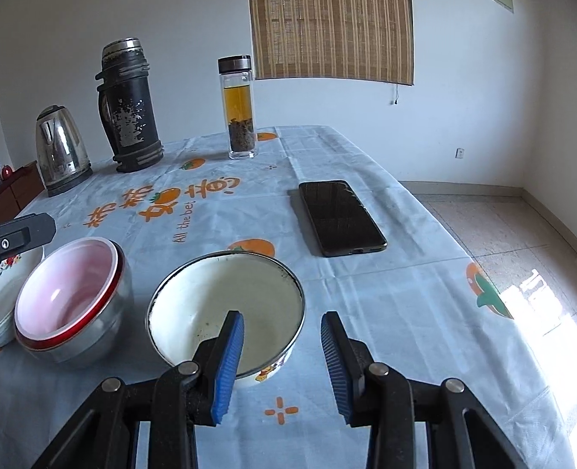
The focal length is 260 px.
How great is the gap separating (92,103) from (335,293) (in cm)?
220.9

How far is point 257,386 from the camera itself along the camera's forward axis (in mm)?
157

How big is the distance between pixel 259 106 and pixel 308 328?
5.891 feet

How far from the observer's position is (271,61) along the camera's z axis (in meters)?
1.518

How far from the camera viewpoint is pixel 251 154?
536 mm

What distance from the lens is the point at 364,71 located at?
1570 millimetres

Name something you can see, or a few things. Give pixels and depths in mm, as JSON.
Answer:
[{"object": "worktop", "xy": [385, 298], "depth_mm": 218}, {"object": "steel bowl", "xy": [98, 320], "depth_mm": 133}]

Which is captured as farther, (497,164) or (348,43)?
(497,164)

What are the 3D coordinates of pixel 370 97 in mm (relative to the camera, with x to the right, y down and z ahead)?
(608, -1016, 1677)

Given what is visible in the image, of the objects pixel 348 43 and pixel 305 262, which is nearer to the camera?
pixel 305 262

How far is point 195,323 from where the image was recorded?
19.6 centimetres

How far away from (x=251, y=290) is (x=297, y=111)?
178.6 centimetres

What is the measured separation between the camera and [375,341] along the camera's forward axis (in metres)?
0.183

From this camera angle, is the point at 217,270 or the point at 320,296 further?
the point at 320,296

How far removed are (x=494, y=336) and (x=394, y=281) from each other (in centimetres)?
11.6

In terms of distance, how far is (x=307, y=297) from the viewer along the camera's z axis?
224mm

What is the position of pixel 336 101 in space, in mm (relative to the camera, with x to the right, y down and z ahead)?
(347, -956, 1697)

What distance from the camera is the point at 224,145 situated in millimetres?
619
